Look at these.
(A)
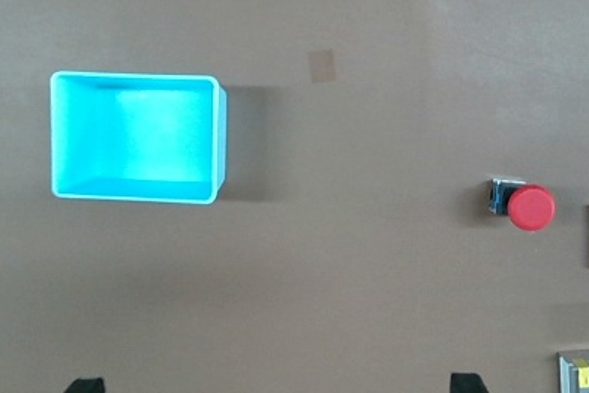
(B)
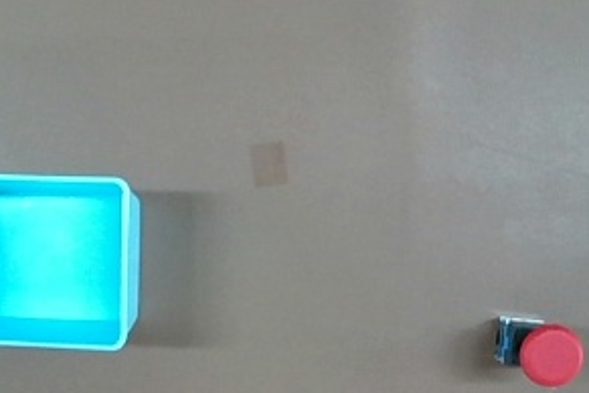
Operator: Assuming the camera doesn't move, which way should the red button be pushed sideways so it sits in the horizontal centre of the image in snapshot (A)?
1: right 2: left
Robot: 2
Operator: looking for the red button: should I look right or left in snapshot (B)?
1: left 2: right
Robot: 2
